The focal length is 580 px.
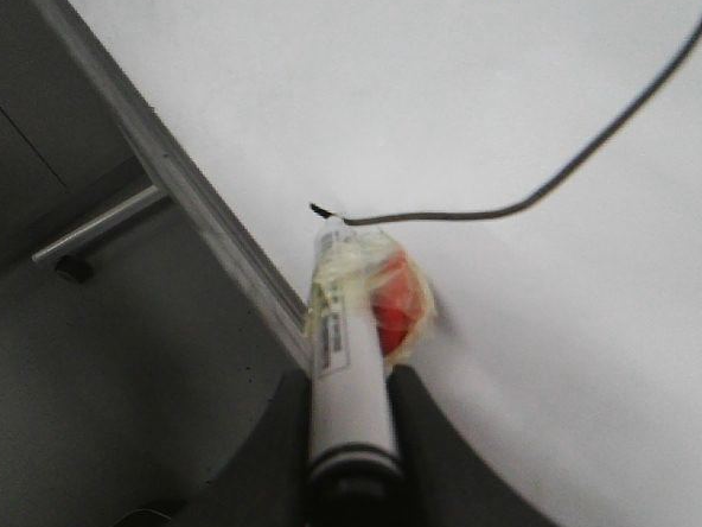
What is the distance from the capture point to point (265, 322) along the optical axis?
22.5 cm

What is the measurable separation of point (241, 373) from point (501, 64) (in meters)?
1.055

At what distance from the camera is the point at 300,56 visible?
20.7 cm

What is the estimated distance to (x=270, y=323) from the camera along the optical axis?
224mm

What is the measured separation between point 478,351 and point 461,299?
0.016m

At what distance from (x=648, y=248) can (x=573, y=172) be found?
0.086 ft

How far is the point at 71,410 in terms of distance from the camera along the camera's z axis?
1.152 m

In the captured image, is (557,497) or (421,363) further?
(421,363)

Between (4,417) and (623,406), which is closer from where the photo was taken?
(623,406)

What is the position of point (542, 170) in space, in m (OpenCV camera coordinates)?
(0.051, -0.025, 0.156)

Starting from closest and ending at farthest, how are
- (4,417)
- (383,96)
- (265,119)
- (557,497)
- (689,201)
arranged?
(689,201)
(557,497)
(383,96)
(265,119)
(4,417)

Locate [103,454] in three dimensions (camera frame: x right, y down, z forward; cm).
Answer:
(-46.1, 35.5, 110.1)

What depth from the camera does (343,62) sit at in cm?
19.5

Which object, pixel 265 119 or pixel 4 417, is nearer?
pixel 265 119

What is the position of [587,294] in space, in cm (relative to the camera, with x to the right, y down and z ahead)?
(6.2, 0.8, 15.2)

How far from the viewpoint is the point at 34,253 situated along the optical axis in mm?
1294

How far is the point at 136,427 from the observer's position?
1.121 m

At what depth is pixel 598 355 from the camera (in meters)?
0.152

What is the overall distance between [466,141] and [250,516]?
128 millimetres

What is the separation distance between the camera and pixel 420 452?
0.270 ft

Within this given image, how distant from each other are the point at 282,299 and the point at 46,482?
108.5 cm

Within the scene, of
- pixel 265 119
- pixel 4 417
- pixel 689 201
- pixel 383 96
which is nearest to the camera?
pixel 689 201

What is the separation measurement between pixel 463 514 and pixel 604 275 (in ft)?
0.327
